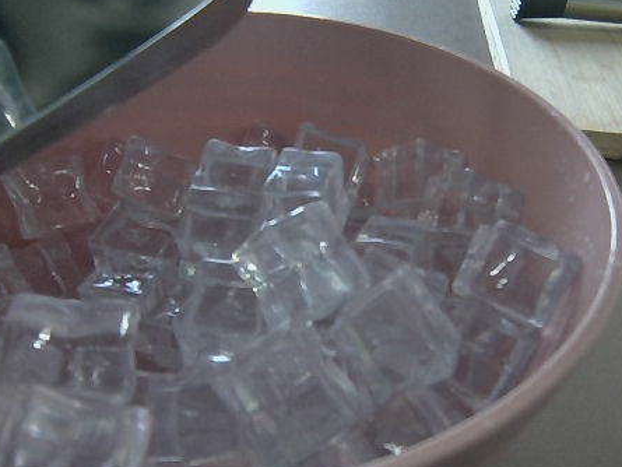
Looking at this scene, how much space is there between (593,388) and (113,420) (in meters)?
0.17

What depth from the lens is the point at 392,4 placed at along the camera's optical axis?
0.56 metres

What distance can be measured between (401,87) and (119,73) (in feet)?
0.38

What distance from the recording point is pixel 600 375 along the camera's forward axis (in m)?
0.23

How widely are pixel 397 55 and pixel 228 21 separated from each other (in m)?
0.09

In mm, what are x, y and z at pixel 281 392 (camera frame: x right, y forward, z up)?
(-6, 135, -33)

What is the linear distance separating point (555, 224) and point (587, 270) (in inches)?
1.28

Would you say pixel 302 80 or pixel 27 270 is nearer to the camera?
pixel 27 270

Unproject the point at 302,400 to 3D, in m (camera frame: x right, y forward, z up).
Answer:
(-0.002, 0.134, -0.035)

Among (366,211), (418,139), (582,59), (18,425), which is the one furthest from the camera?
(582,59)

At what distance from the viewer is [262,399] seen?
134 millimetres

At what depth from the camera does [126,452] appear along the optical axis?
0.12m

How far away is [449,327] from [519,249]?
0.092 ft

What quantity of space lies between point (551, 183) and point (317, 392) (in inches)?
3.73

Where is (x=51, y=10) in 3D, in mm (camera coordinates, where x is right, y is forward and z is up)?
(-70, 182, 60)

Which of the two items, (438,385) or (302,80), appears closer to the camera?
(438,385)

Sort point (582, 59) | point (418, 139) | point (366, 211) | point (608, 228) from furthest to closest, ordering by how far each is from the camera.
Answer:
point (582, 59) > point (418, 139) > point (366, 211) > point (608, 228)

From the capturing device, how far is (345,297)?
0.499 feet

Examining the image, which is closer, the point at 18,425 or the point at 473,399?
the point at 18,425

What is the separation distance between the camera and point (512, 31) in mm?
472

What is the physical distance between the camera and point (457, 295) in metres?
0.17

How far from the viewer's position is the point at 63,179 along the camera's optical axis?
0.23 meters

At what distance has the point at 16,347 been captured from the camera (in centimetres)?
13.4
